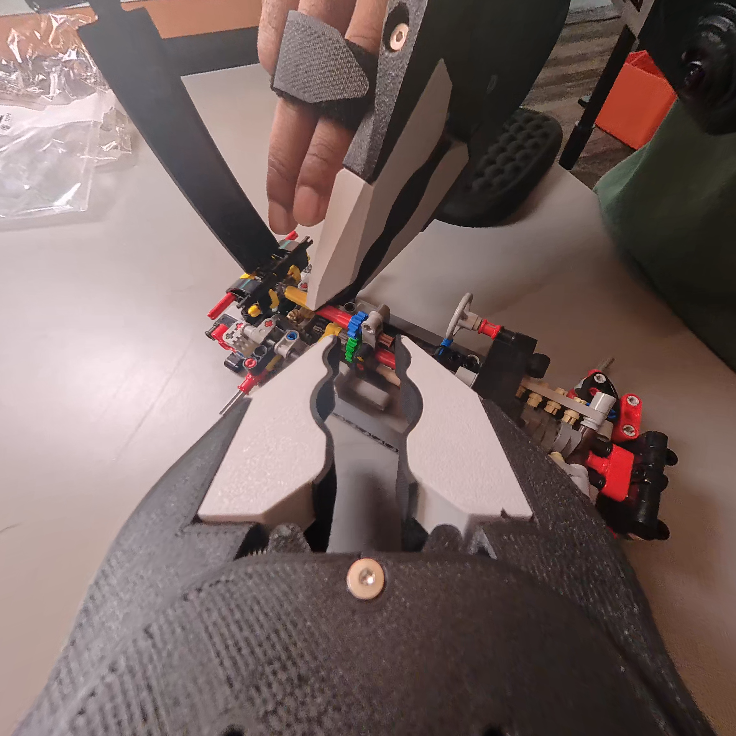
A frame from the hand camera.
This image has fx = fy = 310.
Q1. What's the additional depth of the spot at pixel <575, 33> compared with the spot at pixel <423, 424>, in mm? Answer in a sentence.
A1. The range offset of the spot at pixel <575, 33> beyond the spot at pixel <423, 424> is 2241 mm.

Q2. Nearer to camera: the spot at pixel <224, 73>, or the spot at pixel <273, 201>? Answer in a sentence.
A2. When the spot at pixel <224, 73> and the spot at pixel <273, 201> are compared by distance to the camera, the closer is the spot at pixel <273, 201>.

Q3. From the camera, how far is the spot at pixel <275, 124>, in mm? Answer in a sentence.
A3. The distance from the camera to the spot at pixel <275, 124> is 115 mm.

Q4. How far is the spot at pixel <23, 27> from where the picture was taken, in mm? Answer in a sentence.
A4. The picture puts the spot at pixel <23, 27> at a depth of 315 mm.

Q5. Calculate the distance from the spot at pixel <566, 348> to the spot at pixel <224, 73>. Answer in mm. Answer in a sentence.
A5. The distance of the spot at pixel <566, 348> from the spot at pixel <224, 73> is about 530 mm.

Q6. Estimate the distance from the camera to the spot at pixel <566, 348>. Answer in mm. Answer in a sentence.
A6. The picture puts the spot at pixel <566, 348> at a depth of 191 mm.

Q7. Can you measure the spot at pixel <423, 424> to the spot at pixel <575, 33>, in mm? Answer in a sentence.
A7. In the real scene, the spot at pixel <423, 424> and the spot at pixel <575, 33> are separated by 3722 mm, point to point.

